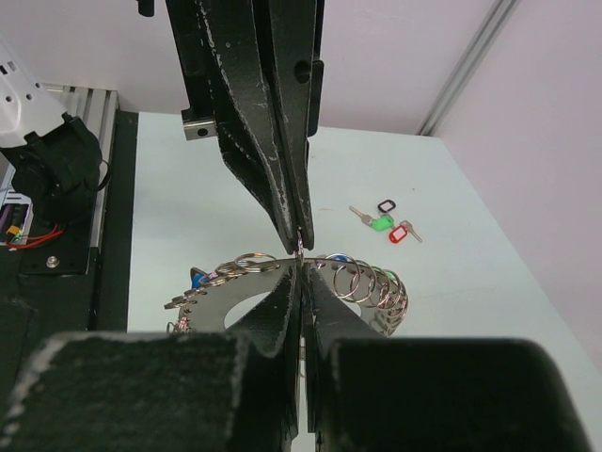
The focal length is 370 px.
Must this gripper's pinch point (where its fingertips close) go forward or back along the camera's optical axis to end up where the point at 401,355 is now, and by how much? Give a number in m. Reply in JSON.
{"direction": "back", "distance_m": 0.116}

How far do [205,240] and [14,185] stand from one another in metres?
0.238

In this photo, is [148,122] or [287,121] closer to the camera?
[287,121]

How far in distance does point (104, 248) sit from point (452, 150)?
78.5 cm

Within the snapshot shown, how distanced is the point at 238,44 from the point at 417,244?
576 mm

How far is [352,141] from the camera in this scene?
2.711 ft

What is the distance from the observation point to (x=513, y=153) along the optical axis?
73.8 centimetres

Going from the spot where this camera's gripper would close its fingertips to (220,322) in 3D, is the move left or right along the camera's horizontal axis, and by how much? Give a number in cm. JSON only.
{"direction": "left", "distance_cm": 4.8}

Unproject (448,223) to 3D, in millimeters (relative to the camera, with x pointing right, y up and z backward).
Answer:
(285, 10, -732)

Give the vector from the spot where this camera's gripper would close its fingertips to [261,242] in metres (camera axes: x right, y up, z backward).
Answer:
(-0.066, -0.005, -0.424)

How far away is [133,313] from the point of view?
45.0 cm

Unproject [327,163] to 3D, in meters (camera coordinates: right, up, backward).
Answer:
(0.046, 0.132, -0.749)

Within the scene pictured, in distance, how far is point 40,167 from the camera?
16.02 inches

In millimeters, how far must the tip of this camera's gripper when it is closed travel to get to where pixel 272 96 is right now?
79

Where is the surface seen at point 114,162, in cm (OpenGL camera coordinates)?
(-31.7, 10.9, -60.5)

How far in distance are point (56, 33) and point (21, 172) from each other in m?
0.361

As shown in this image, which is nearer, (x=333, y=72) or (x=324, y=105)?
(x=333, y=72)

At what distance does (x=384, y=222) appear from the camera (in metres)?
0.673

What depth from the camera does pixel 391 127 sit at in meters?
0.953

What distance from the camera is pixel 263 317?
0.090 meters

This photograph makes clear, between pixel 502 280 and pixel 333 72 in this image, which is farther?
pixel 333 72

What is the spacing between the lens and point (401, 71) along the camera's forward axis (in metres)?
0.826

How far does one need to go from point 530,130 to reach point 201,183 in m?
0.623

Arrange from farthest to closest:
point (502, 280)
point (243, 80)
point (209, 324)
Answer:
1. point (502, 280)
2. point (209, 324)
3. point (243, 80)

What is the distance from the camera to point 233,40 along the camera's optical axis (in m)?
0.149

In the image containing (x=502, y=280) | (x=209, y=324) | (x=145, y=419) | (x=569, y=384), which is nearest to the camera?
(x=145, y=419)

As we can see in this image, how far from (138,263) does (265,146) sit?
39.7 centimetres
